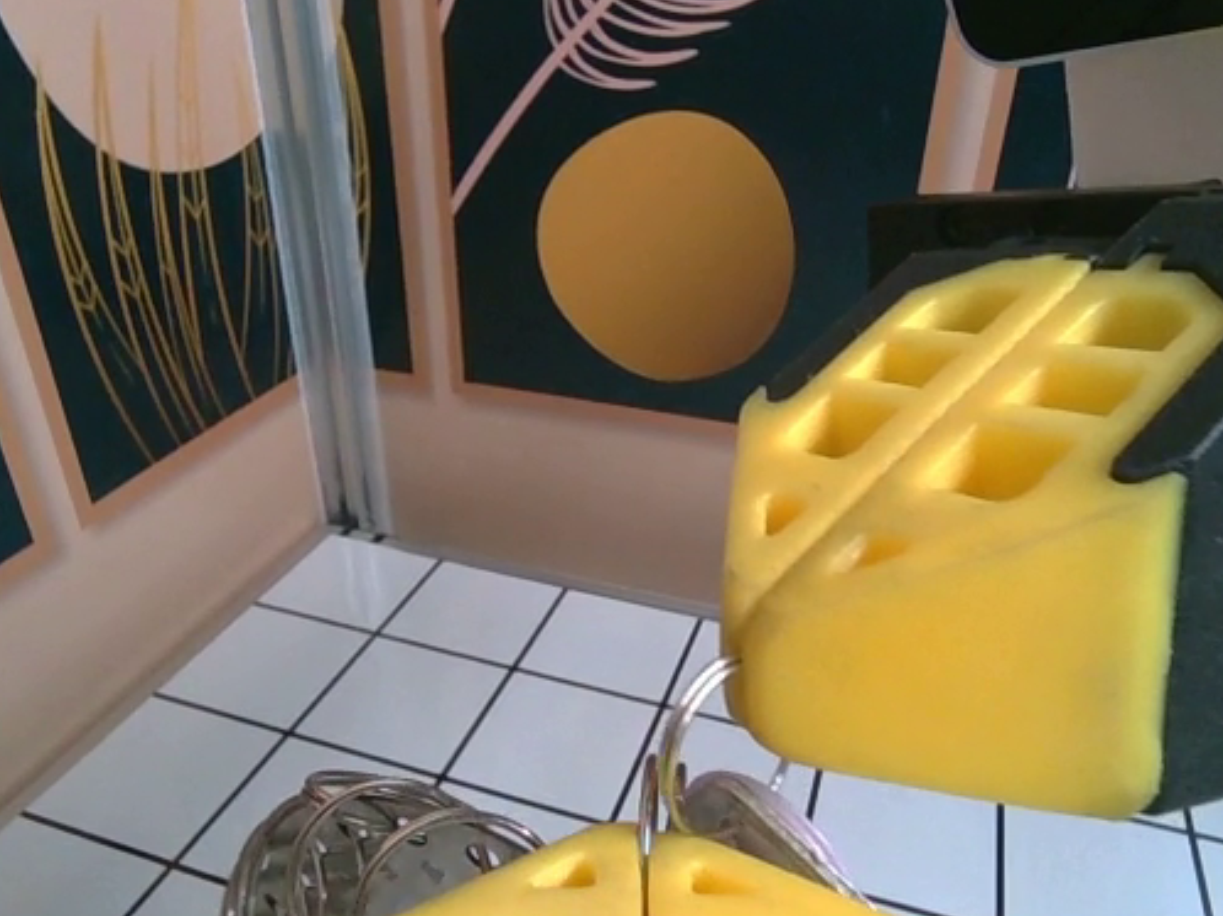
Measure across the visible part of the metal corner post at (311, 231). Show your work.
Real span ~ 5.6 cm
Edges: (275, 236), (355, 226)
Span in pixels = sqrt((355 - 275)**2 + (236 - 226)**2) = 81 px
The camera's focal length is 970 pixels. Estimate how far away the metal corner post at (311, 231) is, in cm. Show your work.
Depth = focal length * real span / span in pixels = 970 * 5.6 / 81 = 67.1 cm
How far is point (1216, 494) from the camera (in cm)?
8.3
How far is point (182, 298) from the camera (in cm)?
60.8
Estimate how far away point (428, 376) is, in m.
0.751
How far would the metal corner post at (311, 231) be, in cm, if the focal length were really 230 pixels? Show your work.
Depth = focal length * real span / span in pixels = 230 * 5.6 / 81 = 15.9 cm
